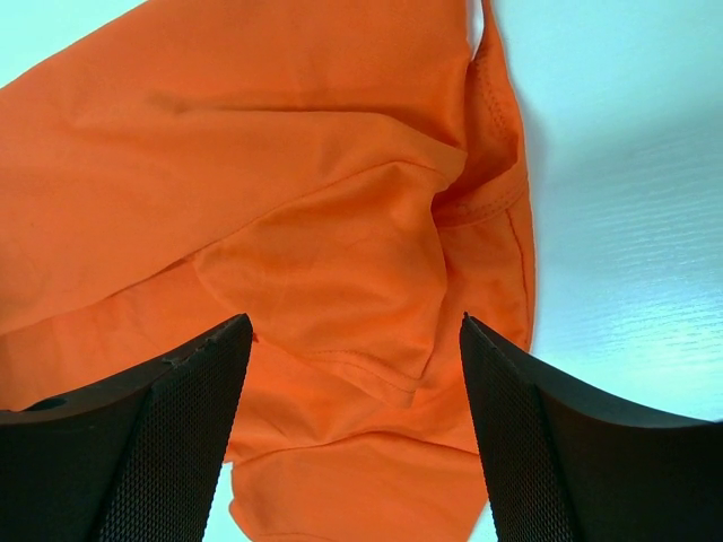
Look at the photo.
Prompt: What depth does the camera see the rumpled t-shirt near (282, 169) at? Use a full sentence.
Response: The rumpled t-shirt near (282, 169) has a depth from the camera of 23.0 cm.

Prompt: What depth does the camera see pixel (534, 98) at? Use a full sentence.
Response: Pixel (534, 98) has a depth from the camera of 19.1 cm.

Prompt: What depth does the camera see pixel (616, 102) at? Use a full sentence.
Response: Pixel (616, 102) has a depth from the camera of 18.1 cm.

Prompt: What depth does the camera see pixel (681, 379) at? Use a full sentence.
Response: Pixel (681, 379) has a depth from the camera of 20.2 cm.

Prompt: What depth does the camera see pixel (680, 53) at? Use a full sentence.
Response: Pixel (680, 53) has a depth from the camera of 17.0 cm.

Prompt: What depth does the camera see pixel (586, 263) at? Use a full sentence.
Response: Pixel (586, 263) has a depth from the camera of 20.2 cm.

